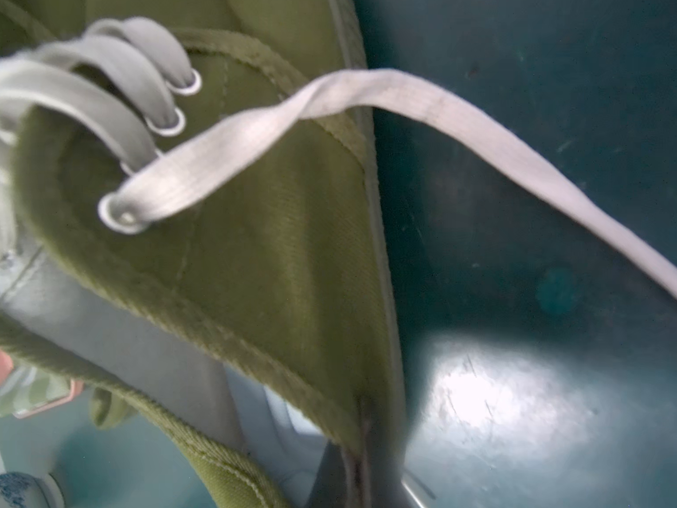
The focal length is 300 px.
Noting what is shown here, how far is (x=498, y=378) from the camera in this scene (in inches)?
4.41

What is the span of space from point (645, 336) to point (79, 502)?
52.3cm

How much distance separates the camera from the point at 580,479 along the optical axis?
0.345 ft

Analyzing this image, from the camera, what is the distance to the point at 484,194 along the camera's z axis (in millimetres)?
104

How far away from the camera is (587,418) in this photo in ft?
0.331

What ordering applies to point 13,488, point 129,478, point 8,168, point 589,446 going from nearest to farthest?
point 8,168
point 589,446
point 129,478
point 13,488

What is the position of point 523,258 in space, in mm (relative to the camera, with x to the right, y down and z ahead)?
(64, 1, 102)

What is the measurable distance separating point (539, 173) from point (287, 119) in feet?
0.266

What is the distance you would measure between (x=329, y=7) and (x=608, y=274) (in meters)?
0.119

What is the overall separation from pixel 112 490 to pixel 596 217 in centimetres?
42.8

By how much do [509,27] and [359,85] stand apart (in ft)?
0.183

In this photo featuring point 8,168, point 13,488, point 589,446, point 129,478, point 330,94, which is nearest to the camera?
point 8,168

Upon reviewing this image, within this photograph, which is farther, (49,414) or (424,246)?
(49,414)

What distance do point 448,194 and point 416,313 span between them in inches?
1.84

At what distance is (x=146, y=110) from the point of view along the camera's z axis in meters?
0.066

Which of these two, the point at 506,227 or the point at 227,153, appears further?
the point at 506,227

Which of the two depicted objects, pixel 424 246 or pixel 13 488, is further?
pixel 13 488

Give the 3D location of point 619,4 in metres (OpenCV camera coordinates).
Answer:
(0.079, -0.065, 0.080)

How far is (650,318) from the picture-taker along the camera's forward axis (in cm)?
8.9

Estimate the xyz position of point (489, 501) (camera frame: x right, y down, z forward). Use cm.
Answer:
(6.1, 9.4, 12.1)

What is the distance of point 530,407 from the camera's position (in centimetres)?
10.8

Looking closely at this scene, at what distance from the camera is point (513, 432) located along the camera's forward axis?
11.3 cm

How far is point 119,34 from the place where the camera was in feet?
0.222
